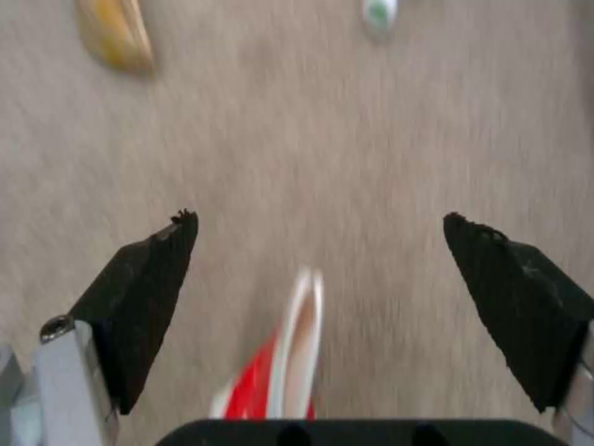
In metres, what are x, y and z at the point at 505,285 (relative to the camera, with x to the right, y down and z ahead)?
(0.063, 0.014, 0.090)

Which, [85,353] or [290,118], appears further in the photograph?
[290,118]

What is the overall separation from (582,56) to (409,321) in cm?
31.7

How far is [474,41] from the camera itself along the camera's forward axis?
0.326 meters

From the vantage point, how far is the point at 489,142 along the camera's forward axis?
28.5 cm

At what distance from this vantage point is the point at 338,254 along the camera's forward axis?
0.240 m

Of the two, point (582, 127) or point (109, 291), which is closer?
point (109, 291)

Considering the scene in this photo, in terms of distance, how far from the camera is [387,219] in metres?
0.253

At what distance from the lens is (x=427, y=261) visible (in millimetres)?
244

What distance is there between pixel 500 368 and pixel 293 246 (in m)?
0.170

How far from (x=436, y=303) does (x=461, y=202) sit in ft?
0.252

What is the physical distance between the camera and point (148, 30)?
0.300 m

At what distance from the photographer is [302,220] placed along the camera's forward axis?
24.7 centimetres

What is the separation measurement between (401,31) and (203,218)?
256 millimetres

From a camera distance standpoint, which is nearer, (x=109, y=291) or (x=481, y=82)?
(x=109, y=291)

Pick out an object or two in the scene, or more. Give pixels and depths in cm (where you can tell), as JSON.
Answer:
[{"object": "tan crumpled scrap", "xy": [116, 38], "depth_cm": 27.2}, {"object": "small clear bottle", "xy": [378, 12]}]

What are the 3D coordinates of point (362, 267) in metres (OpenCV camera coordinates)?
(0.052, 0.026, 0.238)

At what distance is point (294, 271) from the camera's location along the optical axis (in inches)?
9.19
